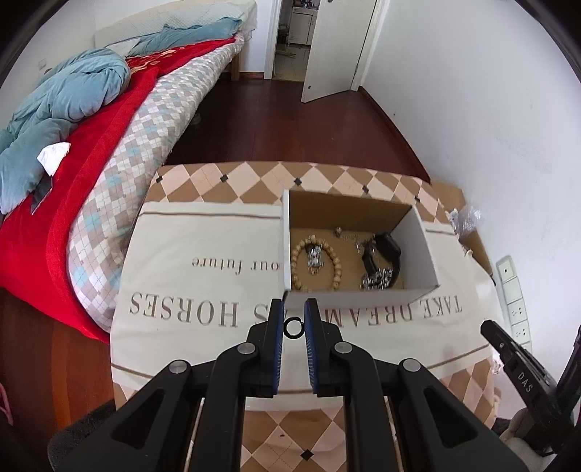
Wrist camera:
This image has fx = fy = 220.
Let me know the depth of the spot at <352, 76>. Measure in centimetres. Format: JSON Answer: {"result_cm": 165.0}
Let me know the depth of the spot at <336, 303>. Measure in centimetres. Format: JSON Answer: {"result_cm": 23.4}
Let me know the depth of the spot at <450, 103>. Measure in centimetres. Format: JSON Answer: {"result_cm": 77.2}
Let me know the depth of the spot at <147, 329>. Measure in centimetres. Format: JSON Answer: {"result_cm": 21.1}
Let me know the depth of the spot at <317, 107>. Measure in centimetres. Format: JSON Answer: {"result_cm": 144.6}
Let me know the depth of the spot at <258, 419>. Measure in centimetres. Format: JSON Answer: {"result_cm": 18.4}
